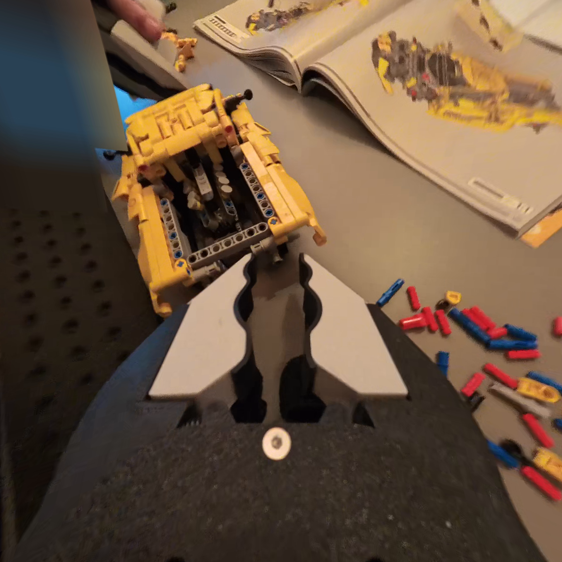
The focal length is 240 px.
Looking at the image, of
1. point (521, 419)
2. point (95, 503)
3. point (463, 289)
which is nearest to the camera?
point (95, 503)

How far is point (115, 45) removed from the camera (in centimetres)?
19.3

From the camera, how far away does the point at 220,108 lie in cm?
16.1

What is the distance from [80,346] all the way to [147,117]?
169 millimetres

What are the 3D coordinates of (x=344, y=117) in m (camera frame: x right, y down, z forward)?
(0.064, -0.165, 0.238)

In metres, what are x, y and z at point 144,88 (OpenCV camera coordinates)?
(-0.134, -0.188, 0.231)

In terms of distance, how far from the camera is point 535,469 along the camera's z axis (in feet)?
0.389

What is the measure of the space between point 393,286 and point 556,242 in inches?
4.50

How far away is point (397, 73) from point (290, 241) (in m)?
0.194

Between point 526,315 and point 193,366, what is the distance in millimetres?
194

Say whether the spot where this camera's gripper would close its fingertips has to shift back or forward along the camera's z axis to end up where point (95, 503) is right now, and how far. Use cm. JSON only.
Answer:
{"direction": "back", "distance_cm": 11.1}

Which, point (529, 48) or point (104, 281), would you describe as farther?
point (529, 48)

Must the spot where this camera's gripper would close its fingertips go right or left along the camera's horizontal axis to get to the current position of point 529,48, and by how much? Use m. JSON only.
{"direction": "right", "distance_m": 0.242}

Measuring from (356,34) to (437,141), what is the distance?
16.7 centimetres

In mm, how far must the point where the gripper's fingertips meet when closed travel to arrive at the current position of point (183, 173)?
96

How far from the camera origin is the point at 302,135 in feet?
0.781

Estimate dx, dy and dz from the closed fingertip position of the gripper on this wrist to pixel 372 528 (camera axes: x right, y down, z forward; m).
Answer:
(0.016, 0.056, -0.113)

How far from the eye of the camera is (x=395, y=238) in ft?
0.591

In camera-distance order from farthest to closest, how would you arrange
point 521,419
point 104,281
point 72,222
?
point 72,222, point 104,281, point 521,419

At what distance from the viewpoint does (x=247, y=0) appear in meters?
0.364

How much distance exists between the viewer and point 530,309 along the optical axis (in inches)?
5.80

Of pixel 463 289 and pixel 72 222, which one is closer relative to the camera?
pixel 463 289

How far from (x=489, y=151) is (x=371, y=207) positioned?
109 mm

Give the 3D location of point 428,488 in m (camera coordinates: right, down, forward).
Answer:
(0.027, 0.038, 0.043)

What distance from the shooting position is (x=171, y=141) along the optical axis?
0.515 ft

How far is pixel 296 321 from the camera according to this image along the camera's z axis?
16.7 centimetres

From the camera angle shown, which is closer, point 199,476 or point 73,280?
point 199,476
